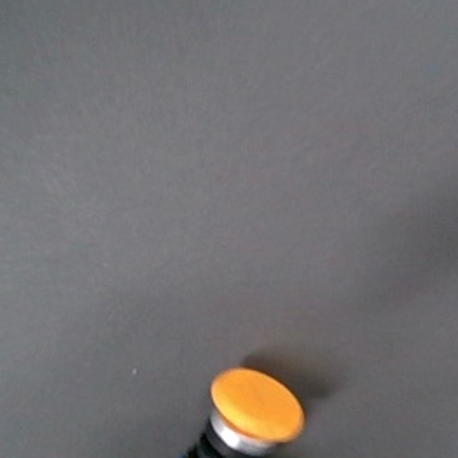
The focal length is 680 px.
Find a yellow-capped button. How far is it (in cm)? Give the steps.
Position in the image: (254, 402)
Opposite edges: (212, 384), (301, 428)
Size in the image = √((301 - 212)² + (428 - 384)²) = 99 px
True size ≈ 4.0 cm
Depth = focal length × true size / size in the image = 680 × 4.0 / 99 = 27.5 cm
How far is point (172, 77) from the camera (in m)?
0.257
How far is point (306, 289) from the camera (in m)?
0.277
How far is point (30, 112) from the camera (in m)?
0.262
